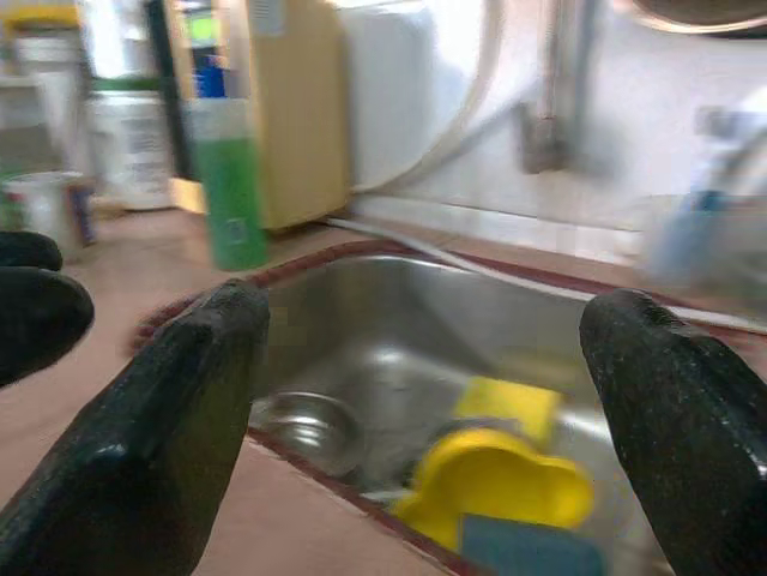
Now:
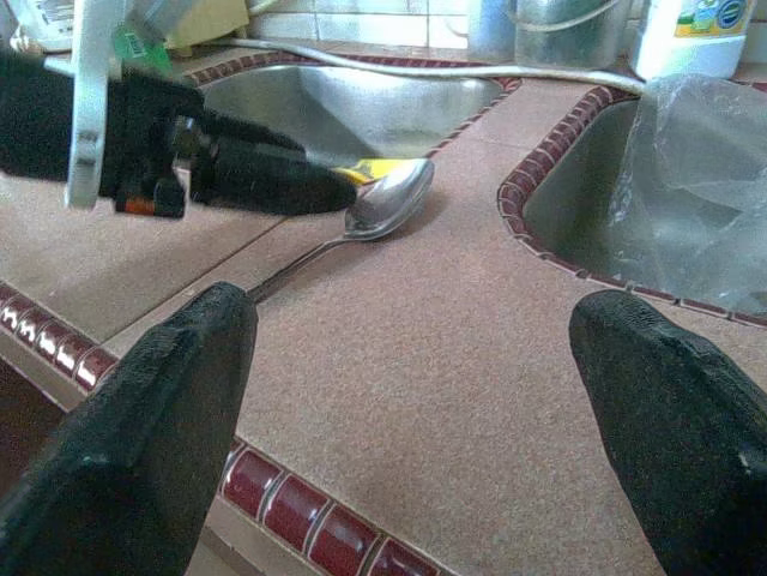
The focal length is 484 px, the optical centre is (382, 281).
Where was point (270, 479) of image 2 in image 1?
out of view
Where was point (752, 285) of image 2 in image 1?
out of view
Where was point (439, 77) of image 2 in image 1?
hidden
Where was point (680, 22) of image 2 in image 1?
out of view
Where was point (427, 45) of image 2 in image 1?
[566, 253]
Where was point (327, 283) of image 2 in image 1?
out of view
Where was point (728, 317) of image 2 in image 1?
out of view
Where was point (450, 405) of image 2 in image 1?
out of view
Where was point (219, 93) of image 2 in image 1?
[315, 281]
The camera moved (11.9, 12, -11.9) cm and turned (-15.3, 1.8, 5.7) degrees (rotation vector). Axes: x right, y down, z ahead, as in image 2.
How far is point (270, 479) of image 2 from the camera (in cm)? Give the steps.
Match in image 1: out of view, so can't triangulate
Depth ≈ 16.2 cm
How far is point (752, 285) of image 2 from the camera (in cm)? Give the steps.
Match in image 1: out of view, so can't triangulate
Depth ≈ 38.7 cm
